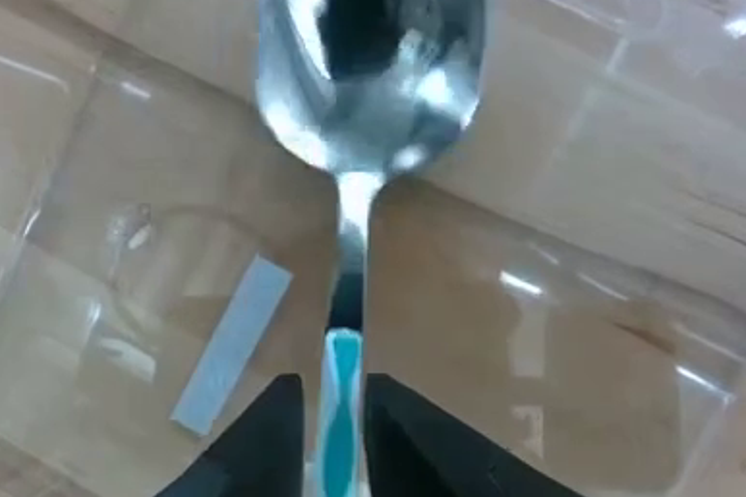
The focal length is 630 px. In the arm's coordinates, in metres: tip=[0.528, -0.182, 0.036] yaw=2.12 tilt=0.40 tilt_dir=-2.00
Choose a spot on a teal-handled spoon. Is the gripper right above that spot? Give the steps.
Teal-handled spoon: pixel (352, 188)
Going straight down, the gripper lands at: (362, 382)
Error right in the image ≈ -0.001 m
Error up in the image ≈ 0.039 m
Image right, in the arm's axes = (cos(yaw), sin(yaw)) = (cos(2.12), sin(2.12)) = (-0.522, 0.853)
Image up, in the arm's axes = (-sin(yaw), cos(yaw)) = (-0.853, -0.522)
Move = error right × image right + error up × image up = -0.001 × (-0.522, 0.853) + 0.039 × (-0.853, -0.522) = (-0.033, -0.021) m
Target = tip + move = (0.528, -0.182) + (-0.033, -0.021) = (0.495, -0.203) m
Length of the move = √((-0.033)² + (-0.021)²) = 0.039 m
Lined up (within 0.02 m)? 0.039 ≥ 0.02, so no
